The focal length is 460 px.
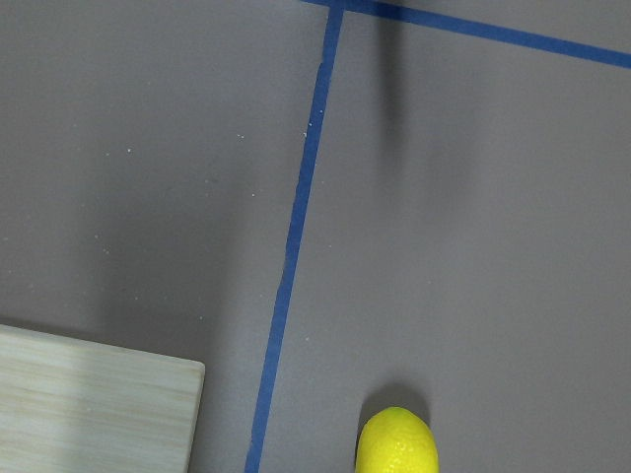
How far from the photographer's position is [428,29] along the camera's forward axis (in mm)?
321

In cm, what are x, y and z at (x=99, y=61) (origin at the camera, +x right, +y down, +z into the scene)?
(-15.1, -12.0, 31.6)

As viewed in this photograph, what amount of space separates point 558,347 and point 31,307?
37.9 centimetres

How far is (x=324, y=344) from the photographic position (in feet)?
1.073

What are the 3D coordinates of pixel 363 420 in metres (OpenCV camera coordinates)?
(0.034, 0.134, 0.329)

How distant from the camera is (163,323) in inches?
12.76

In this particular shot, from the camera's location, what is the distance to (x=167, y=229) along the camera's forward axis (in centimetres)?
32.2

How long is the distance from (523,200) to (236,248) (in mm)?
208

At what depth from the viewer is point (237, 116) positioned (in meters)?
0.320

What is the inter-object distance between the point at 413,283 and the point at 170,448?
205 millimetres

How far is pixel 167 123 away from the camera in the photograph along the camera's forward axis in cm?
31.9

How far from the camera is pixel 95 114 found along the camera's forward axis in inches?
12.49

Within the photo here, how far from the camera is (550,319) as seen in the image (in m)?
0.330

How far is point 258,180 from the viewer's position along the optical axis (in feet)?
1.056

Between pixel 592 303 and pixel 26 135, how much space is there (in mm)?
420

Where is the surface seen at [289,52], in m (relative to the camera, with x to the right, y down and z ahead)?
(-0.019, -0.128, 0.319)

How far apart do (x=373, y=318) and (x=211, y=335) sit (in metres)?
0.116

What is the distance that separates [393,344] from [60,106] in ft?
0.945
